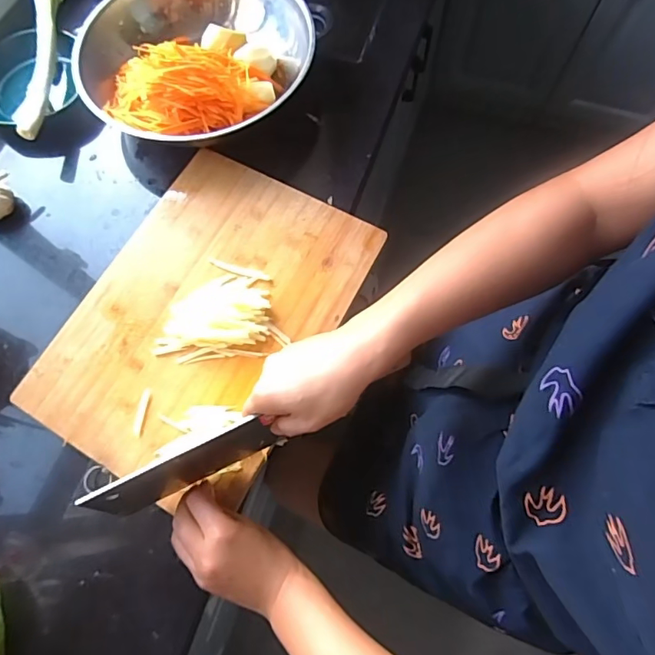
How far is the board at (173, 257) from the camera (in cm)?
53.7
